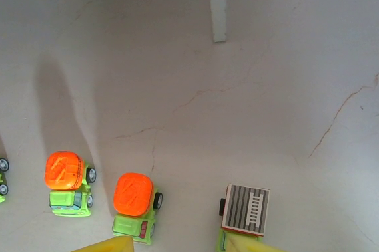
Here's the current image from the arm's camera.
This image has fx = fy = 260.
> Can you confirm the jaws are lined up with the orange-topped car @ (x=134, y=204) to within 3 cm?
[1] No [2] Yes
1
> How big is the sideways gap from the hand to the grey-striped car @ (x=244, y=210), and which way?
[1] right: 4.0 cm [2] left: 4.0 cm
1
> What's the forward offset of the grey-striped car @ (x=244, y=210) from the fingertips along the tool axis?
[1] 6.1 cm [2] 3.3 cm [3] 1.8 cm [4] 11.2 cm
1
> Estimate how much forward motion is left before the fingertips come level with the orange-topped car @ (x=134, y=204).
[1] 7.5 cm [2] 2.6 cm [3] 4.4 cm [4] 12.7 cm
1
